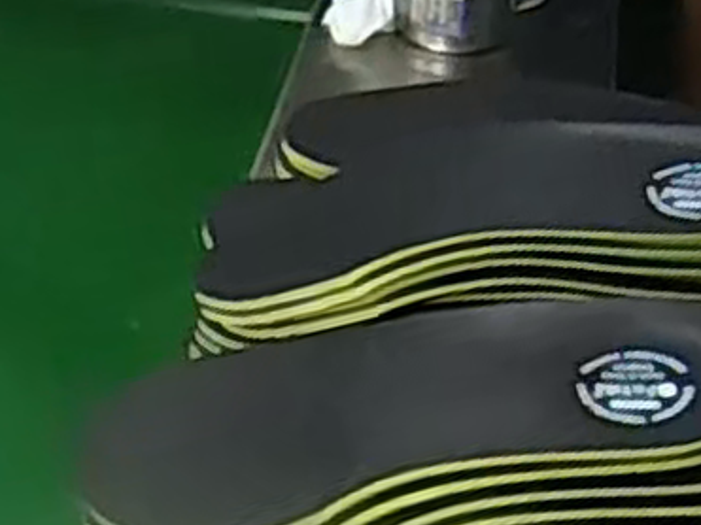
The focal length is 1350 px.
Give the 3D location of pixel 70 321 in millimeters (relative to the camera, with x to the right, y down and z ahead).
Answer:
(-156, 32, 801)

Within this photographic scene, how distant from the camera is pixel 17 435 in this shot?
0.746 metres

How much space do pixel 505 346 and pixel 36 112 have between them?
54.0cm

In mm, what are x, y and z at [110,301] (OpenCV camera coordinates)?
(-137, 21, 812)

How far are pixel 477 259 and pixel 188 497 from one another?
0.150 m

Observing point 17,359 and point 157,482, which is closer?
point 157,482

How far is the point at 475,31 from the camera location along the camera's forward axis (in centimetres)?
99.9

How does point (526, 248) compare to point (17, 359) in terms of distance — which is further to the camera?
point (17, 359)

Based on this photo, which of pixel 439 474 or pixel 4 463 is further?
pixel 4 463

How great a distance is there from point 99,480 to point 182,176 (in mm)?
353

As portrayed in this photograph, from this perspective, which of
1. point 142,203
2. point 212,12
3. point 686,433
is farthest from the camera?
point 212,12

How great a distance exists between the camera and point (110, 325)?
80.0 centimetres

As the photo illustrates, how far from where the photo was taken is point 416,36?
102.8 centimetres

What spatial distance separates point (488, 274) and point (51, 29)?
59.7 cm

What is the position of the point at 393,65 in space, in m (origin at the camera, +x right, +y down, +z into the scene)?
(0.033, -0.153, 1.043)

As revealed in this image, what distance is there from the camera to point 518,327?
1.740 feet

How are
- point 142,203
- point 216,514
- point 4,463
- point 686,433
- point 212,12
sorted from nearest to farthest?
point 686,433 → point 216,514 → point 4,463 → point 142,203 → point 212,12

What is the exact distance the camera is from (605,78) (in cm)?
104.3

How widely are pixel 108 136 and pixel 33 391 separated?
0.231 m

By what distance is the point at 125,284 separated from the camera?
0.819 meters

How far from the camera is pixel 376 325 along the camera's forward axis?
56.8 centimetres

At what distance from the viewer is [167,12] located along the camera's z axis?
1.092 meters

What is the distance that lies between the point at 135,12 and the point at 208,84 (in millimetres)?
145
